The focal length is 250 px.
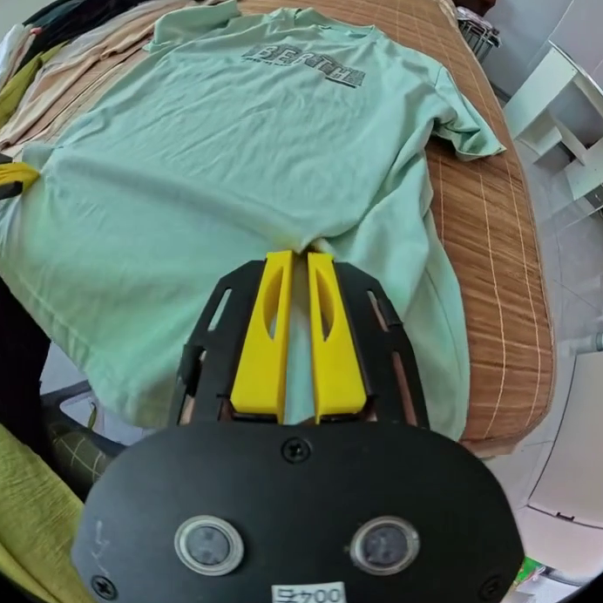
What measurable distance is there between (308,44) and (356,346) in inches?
20.30

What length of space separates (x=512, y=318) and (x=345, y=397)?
0.263m

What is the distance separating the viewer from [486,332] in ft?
0.652

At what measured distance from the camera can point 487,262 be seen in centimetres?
23.4

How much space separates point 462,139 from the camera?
251 millimetres

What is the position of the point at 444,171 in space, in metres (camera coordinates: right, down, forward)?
(0.190, -0.164, 0.258)

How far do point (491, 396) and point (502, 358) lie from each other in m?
0.038

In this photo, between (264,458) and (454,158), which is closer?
(264,458)

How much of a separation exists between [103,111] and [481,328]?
0.541 metres

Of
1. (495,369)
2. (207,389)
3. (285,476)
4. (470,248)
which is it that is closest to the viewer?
(285,476)

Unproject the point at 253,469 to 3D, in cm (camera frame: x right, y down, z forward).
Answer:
(-1.0, 3.6, 4.6)

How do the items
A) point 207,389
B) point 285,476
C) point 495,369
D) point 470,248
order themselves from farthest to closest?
point 470,248 → point 495,369 → point 207,389 → point 285,476

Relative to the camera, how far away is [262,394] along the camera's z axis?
0.216 ft

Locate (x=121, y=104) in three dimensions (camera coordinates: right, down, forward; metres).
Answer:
(-0.263, -0.270, 0.216)

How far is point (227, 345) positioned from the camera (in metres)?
0.077

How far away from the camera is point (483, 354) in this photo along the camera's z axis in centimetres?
19.0

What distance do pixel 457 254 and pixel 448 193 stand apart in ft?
0.276

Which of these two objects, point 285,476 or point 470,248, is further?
point 470,248

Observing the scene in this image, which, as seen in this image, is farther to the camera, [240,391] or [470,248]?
[470,248]

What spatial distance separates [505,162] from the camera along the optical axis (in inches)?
11.23

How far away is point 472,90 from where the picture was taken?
33.0cm

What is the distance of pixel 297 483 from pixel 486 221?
0.343 meters

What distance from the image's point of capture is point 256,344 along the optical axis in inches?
3.07
